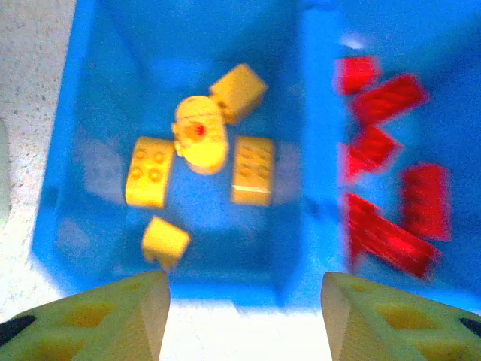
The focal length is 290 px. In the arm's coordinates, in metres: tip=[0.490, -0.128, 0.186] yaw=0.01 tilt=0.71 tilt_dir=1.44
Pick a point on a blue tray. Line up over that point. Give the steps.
Blue tray: pixel (316, 173)
Where the gripper would land: (223, 262)
Gap right in the image ≈ 0.047 m
Gap up in the image ≈ 0.054 m
Image right, in the arm's axes = (cos(yaw), sin(yaw)) = (cos(0.01), sin(0.01)) = (1.000, 0.010)
Image up, in the arm's axes = (-sin(yaw), cos(yaw)) = (-0.010, 1.000)
Move = gap right × image right + gap up × image up = 0.047 × (1.000, 0.010) + 0.054 × (-0.010, 1.000) = (0.046, 0.054) m
New position = tip + move = (0.490, -0.128) + (0.046, 0.054) = (0.536, -0.074) m
Distance to move = √(0.046² + 0.054²) = 0.071 m
Lined up to begin with (within 0.02 m)? 0.071 ≥ 0.02, so no
